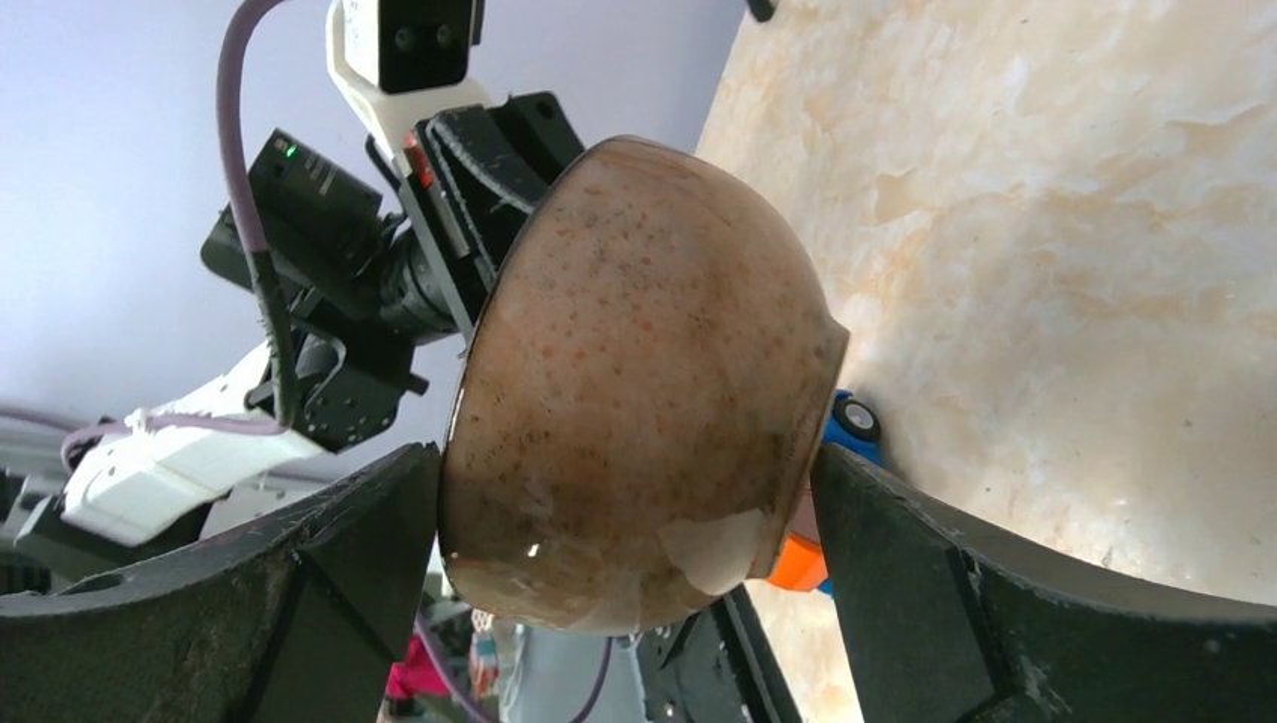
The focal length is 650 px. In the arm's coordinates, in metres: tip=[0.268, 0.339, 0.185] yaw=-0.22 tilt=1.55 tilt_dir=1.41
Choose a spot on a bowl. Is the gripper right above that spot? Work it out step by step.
Bowl: pixel (654, 357)
Spot straight below the gripper: (1125, 556)
Offset right in the picture ~ 0.036 m, ignoring height (the point only appears left of the landing spot because of the viewpoint)
Offset up in the picture ~ 0.001 m
Picture right, in the arm's axes = (cos(yaw), sin(yaw)) = (cos(-0.22), sin(-0.22)) = (0.976, -0.218)
Picture up, in the arm's axes = (-sin(yaw), cos(yaw)) = (0.218, 0.976)
Move = offset right * picture right + offset up * picture up = 0.036 * (0.976, -0.218) + 0.001 * (0.218, 0.976) = (0.035, -0.007) m
Target = tip + move = (0.268, 0.339) + (0.035, -0.007) = (0.303, 0.332) m
Distance to move = sqrt(0.035**2 + (-0.007)**2) = 0.036 m
Lined up (within 0.02 m)? 0.036 >= 0.02, so no
